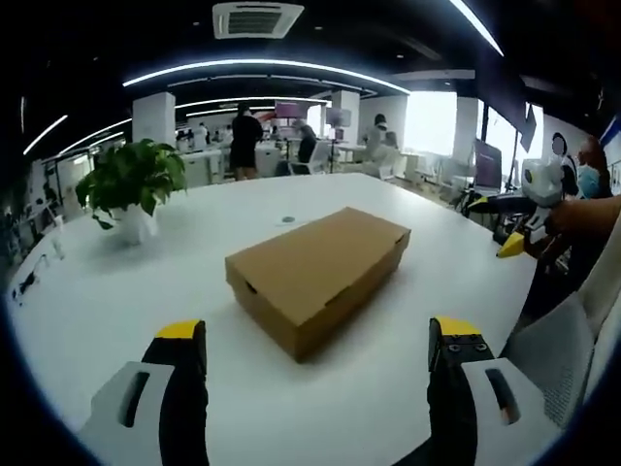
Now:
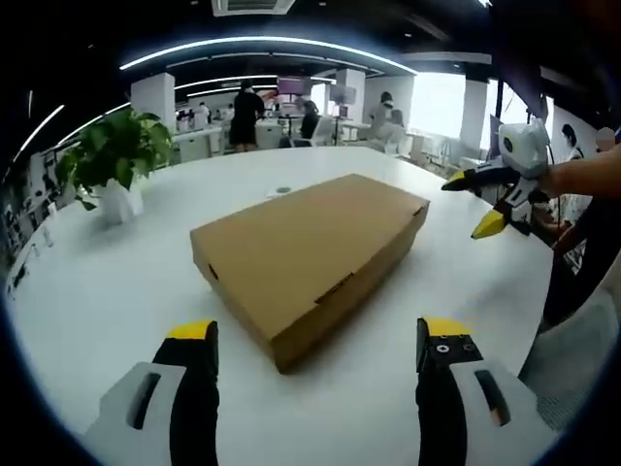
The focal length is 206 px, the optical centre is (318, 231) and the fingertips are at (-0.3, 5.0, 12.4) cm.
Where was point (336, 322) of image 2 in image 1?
[337, 323]
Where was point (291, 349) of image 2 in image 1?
[306, 342]
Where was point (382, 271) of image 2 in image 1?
[372, 284]
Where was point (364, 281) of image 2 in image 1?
[358, 291]
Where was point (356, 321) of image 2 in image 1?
[353, 323]
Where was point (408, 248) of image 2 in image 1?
[395, 266]
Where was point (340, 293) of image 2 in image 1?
[340, 300]
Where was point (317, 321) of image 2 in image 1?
[325, 321]
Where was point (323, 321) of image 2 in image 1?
[330, 321]
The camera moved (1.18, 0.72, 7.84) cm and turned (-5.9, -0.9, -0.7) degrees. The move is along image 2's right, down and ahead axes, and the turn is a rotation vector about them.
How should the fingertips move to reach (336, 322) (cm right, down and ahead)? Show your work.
Same point in image 1: (337, 323)
Lens distortion: too large to triangulate
Estimated depth ≈ 19.8 cm
Right of the camera ≈ 1.9 cm
Down from the camera ≈ 9.5 cm
From the fingertips = (right, down, depth) − fingertips = (1.9, 9.5, 19.8) − (-0.3, 5.0, 12.4) = (2.2, 4.5, 7.4) cm
If I closed now, would that point be between the fingertips? no
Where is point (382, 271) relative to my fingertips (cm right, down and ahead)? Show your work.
Same point in image 1: (372, 284)
Lens distortion: small
Corrected for the turn = (372, 284) rotated by (5.9, 0.9, 0.7) degrees = (374, 263)
Shift in x = 374 − 382 = -8 px, too small to triangulate
Estimated depth ≈ 23.2 cm
Right of the camera ≈ 7.7 cm
Down from the camera ≈ 4.7 cm
From the fingertips = (right, down, depth) − fingertips = (7.7, 4.7, 23.2) − (-0.3, 5.0, 12.4) = (8.0, -0.3, 10.8) cm
If I closed now, would that point be between the fingertips? no
